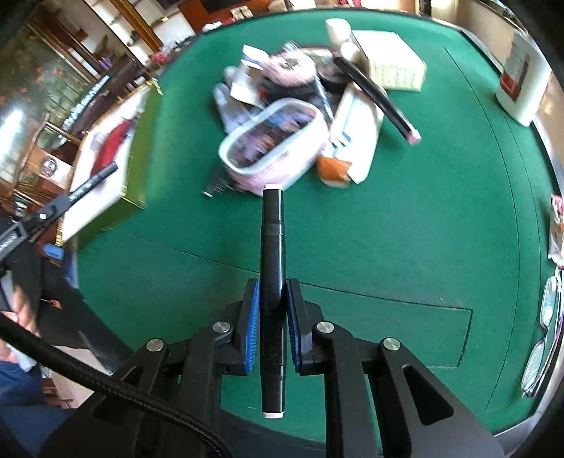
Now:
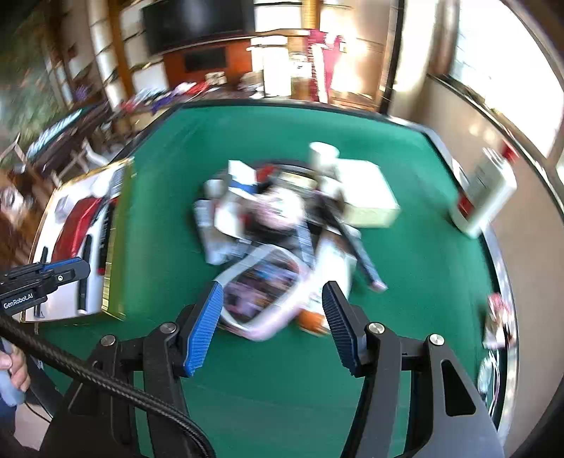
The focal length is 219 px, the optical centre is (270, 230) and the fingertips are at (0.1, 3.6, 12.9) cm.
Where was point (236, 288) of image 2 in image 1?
[245, 139]
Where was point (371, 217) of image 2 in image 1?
[397, 78]
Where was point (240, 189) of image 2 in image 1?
[253, 62]
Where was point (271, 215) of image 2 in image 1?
[282, 71]
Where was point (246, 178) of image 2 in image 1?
[261, 55]
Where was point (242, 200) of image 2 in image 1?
[255, 71]
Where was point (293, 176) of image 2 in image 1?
[310, 50]
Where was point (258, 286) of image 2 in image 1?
[268, 133]
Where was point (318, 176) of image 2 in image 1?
[338, 49]
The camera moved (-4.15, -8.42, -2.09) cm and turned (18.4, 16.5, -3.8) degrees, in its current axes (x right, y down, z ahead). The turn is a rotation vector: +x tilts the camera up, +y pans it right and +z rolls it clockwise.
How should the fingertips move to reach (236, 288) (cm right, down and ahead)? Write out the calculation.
In image 1: (245, 139)
Lens distortion: too large to triangulate
Depth by eye ~ 21.4 cm
Right of the camera ~ -3.4 cm
Down from the camera ~ 5.8 cm
From the fingertips = (right, down, depth) - fingertips = (-3.4, 5.8, 21.4) - (0.1, 3.6, 12.9) = (-3.5, 2.2, 8.5) cm
Between the fingers? no
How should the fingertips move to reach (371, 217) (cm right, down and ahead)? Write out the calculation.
In image 1: (397, 78)
Lens distortion: too large to triangulate
Depth by eye ~ 27.1 cm
Right of the camera ~ 13.5 cm
Down from the camera ~ -1.8 cm
From the fingertips = (right, down, depth) - fingertips = (13.5, -1.8, 27.1) - (0.1, 3.6, 12.9) = (13.4, -5.4, 14.2) cm
Between the fingers? no
